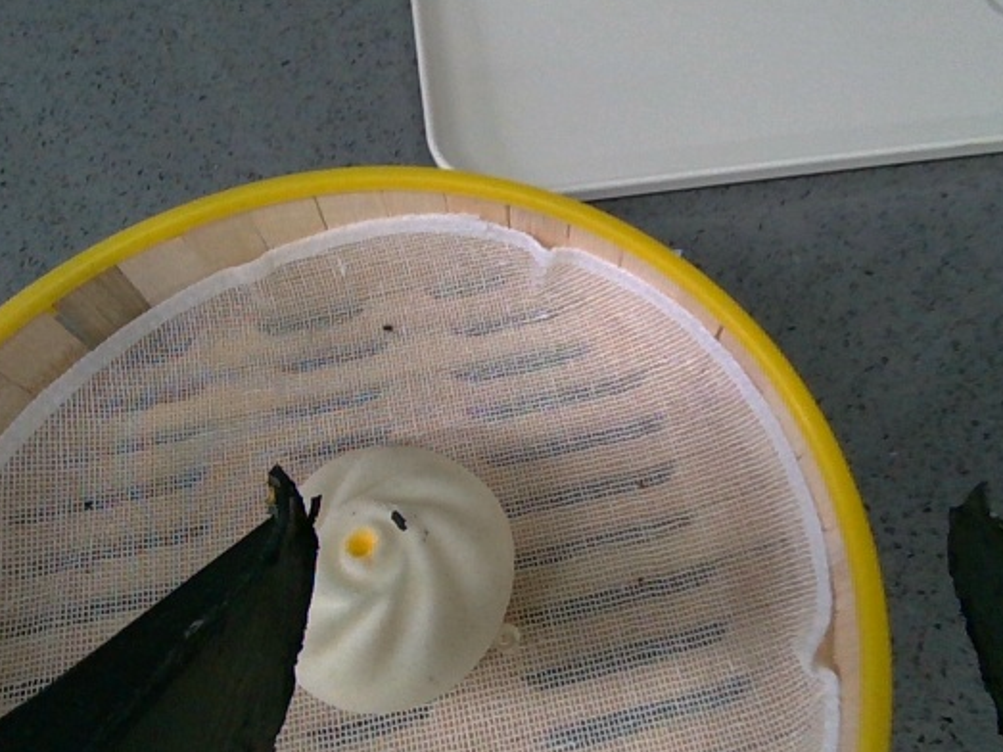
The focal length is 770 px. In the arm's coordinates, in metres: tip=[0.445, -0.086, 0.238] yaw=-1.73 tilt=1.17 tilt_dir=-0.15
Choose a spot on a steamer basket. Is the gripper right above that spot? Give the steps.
Steamer basket: at (787, 401)
Spot straight below the gripper: (590, 703)
Error right in the picture ≈ 0.044 m
Error up in the picture ≈ 0.056 m
Picture right, in the arm's axes = (cos(yaw), sin(yaw)) = (cos(-1.73), sin(-1.73)) = (-0.159, -0.987)
Picture up, in the arm's axes = (-sin(yaw), cos(yaw)) = (0.987, -0.159)
Move = error right × picture right + error up × picture up = 0.044 × (-0.159, -0.987) + 0.056 × (0.987, -0.159) = (0.048, -0.052) m
Goal = tip + move = (0.445, -0.086) + (0.048, -0.052) = (0.493, -0.138) m
Distance to move = √(0.048² + (-0.052)²) = 0.071 m
Lined up (within 0.02 m)? 0.071 ≥ 0.02, so no
